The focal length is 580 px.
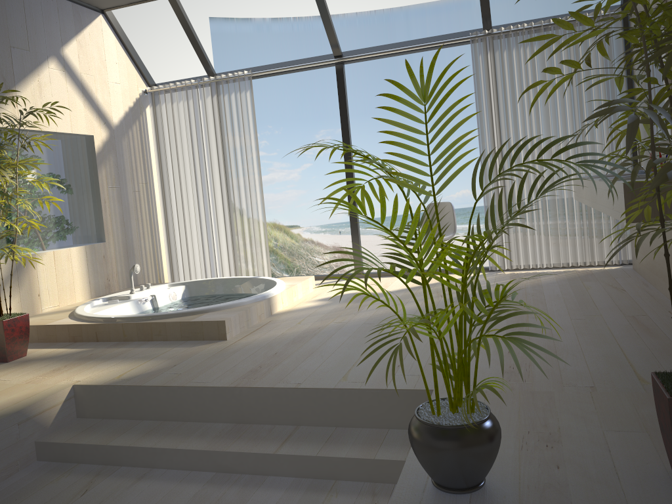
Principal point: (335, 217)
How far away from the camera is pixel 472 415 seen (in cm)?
160

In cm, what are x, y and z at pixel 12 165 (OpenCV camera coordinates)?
(-197, -31, 353)

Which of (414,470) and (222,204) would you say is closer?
(414,470)

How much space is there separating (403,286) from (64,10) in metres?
3.75

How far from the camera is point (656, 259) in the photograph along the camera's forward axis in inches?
150

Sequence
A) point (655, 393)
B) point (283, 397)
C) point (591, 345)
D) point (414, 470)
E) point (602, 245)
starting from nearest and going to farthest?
point (655, 393) < point (414, 470) < point (283, 397) < point (591, 345) < point (602, 245)

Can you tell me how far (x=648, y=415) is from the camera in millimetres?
1970

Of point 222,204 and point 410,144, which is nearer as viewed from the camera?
point 222,204

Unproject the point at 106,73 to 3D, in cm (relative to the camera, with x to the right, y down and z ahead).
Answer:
(-216, -135, 546)

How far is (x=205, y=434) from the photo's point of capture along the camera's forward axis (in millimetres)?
2598

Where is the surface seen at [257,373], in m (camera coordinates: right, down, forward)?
(-0.38, 0.77, 2.85)

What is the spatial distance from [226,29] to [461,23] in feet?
19.9

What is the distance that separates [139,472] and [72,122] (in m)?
3.45

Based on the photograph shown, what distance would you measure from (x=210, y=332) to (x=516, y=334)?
251cm

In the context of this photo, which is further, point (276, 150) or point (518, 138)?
point (276, 150)

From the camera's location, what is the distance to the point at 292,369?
9.42 feet

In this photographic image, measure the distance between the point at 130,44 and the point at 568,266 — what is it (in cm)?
462

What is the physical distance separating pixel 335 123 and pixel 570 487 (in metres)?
14.4

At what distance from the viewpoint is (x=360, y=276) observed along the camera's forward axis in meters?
5.57

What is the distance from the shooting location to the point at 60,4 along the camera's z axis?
496 cm

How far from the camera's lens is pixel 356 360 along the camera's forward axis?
115 inches

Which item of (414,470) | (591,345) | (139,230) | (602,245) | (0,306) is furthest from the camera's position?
(139,230)

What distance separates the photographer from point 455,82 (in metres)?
15.2
